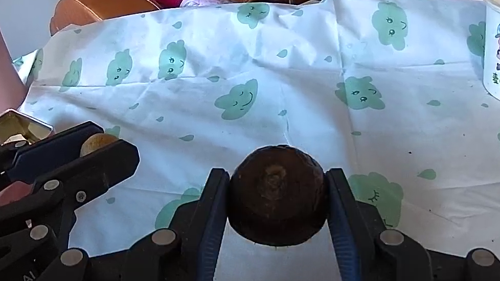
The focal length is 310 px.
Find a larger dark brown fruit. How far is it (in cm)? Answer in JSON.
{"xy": [277, 195], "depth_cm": 10.6}
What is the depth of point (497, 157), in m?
0.197
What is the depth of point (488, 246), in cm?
13.8
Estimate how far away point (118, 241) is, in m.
0.180
